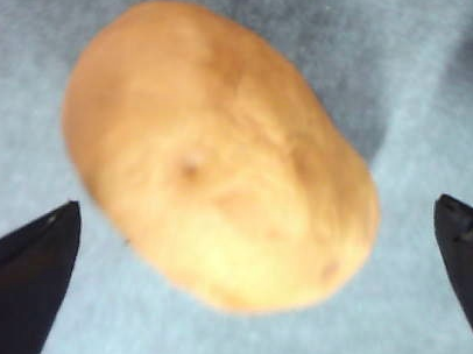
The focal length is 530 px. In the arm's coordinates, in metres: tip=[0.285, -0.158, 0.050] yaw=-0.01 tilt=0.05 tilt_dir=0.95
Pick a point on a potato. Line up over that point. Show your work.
Potato: pixel (217, 158)
Spot straight below the gripper: (260, 214)
Offset right in the picture ≈ -0.009 m
Offset up in the picture ≈ 0.021 m
Picture right, in the arm's axes = (cos(yaw), sin(yaw)) = (cos(-0.01), sin(-0.01)) = (1.000, -0.010)
Picture up, in the arm's axes = (-sin(yaw), cos(yaw)) = (0.010, 1.000)
Move = offset right · picture right + offset up · picture up = -0.009 · (1.000, -0.010) + 0.021 · (0.010, 1.000) = (-0.009, 0.021) m
Target = tip + move = (0.285, -0.158) + (-0.009, 0.021) = (0.276, -0.137) m
Length of the move = √((-0.009)² + 0.021²) = 0.023 m
Already lined up (within 0.02 m)? 0.023 ≥ 0.02, so no
